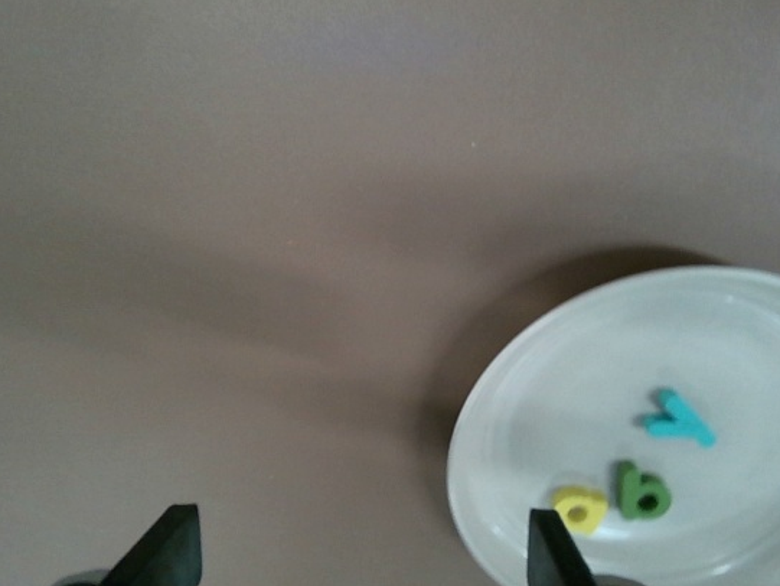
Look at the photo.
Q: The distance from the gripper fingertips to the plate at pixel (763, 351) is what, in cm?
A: 19.4 centimetres
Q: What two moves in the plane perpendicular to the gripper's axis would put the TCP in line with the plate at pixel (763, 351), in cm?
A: right by 17.1 centimetres and up by 3.5 centimetres
